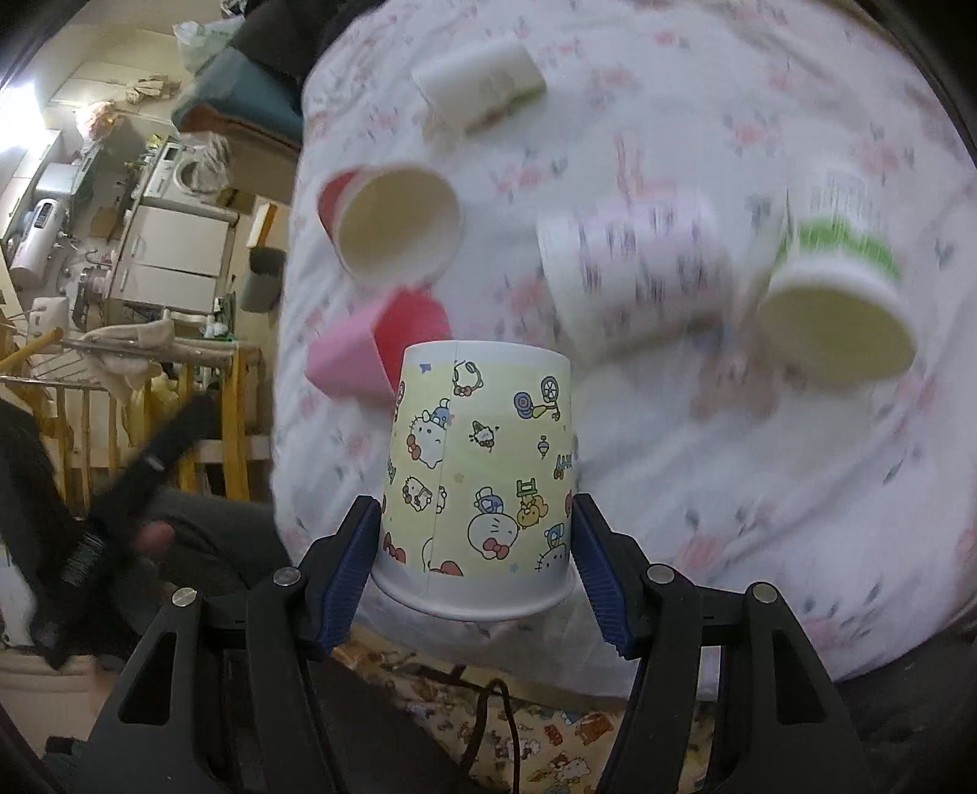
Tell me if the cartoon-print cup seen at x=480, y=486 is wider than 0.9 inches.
Yes.
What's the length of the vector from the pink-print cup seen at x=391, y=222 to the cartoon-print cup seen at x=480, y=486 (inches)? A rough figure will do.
8
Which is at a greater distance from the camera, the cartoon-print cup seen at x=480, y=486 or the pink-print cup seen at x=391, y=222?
pink-print cup
